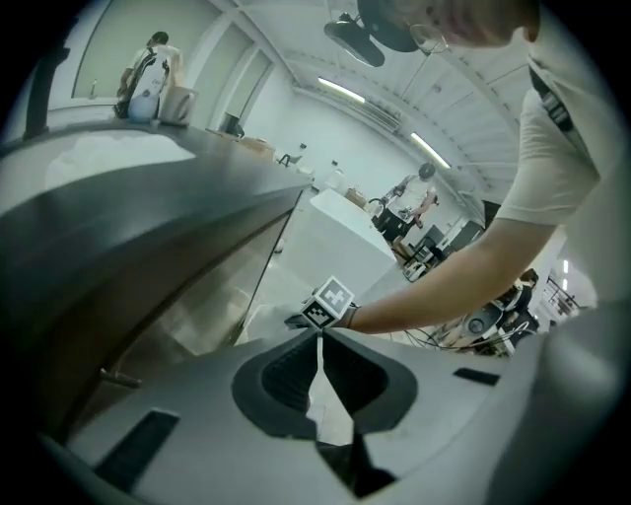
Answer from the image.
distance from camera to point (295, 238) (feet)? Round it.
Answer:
3
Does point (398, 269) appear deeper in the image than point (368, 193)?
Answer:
no
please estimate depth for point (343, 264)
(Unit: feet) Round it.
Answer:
4
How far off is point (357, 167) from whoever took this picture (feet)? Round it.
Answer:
13
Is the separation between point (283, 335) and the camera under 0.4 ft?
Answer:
yes
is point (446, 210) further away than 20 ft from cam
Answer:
no
